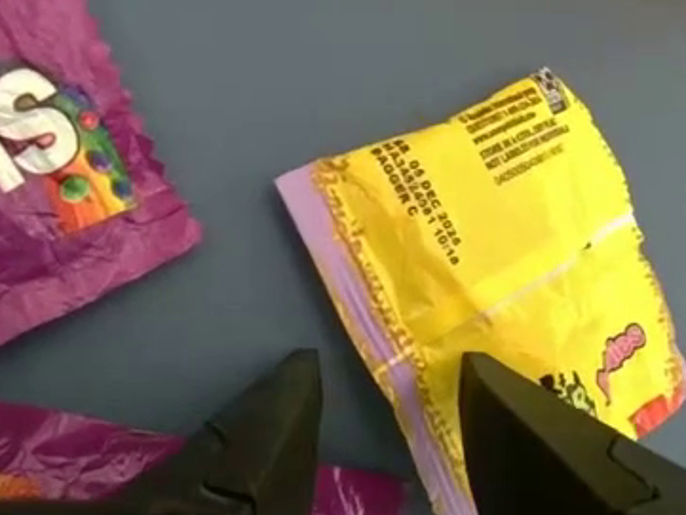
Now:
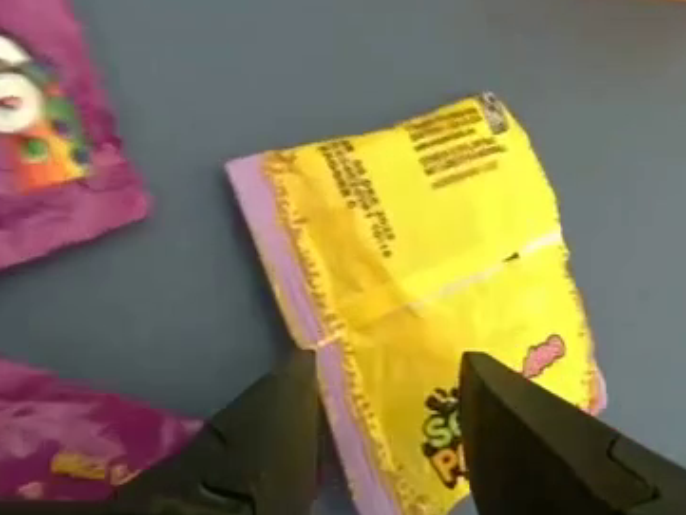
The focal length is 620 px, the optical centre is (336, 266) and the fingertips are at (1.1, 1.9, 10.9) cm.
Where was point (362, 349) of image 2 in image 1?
[435, 364]
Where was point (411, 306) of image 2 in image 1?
[484, 313]
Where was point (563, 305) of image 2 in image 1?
[640, 290]
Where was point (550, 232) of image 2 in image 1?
[622, 214]
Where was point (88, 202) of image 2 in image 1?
[133, 238]
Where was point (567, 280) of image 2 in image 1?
[642, 263]
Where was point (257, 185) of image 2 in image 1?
[310, 198]
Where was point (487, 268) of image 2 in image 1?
[560, 263]
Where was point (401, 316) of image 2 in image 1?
[475, 324]
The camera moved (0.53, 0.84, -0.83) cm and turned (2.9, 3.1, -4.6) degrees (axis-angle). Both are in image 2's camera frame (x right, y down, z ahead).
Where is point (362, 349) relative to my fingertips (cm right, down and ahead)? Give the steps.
Same point in image 1: (435, 364)
Lens distortion: small
With the camera's turn undone = (435, 364) rotated by (-2.9, -3.1, 4.6) degrees = (392, 402)
Parallax in y = 402 - 349 = 53 px
Pixels from centre = 402 - 266 = 136 px
Depth = (focal length * move down - pixels from centre * move ahead) / parallax = (620 * 0.84 - 136 * (-0.83)) / 53 = (520.8 - (-112.88)) / 53 = 633.68 / 53 = 12.0 cm
Right of the camera = (x - centre x) * depth / focal length = (362 - 336) * 12.0 / 620 = 0.5 cm
Down from the camera = (y - centre y) * depth / focal length = (349 - 266) * 12.0 / 620 = 1.6 cm
From the fingertips = (right, down, depth) - fingertips = (0.5, 1.6, 12.0) - (1.1, 1.9, 10.9) = (-0.6, -0.3, 1.1) cm
Between the fingers? maybe
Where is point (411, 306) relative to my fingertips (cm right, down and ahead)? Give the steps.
Same point in image 1: (484, 313)
Lens distortion: small
With the camera's turn undone = (484, 313) rotated by (-2.9, -3.1, 4.6) degrees = (444, 354)
Parallax in y = 354 - 306 = 48 px
Pixels from centre = 354 - 266 = 88 px
Depth = (focal length * move down - pixels from centre * move ahead) / parallax = (620 * 0.84 - 88 * (-0.83)) / 48 = (520.8 - (-73.04)) / 48 = 593.84 / 48 = 12.4 cm
Right of the camera = (x - centre x) * depth / focal length = (411 - 336) * 12.4 / 620 = 1.5 cm
Down from the camera = (y - centre y) * depth / focal length = (306 - 266) * 12.4 / 620 = 0.8 cm
From the fingertips = (right, down, depth) - fingertips = (1.5, 0.8, 12.4) - (1.1, 1.9, 10.9) = (0.4, -1.1, 1.5) cm
Between the fingers? no
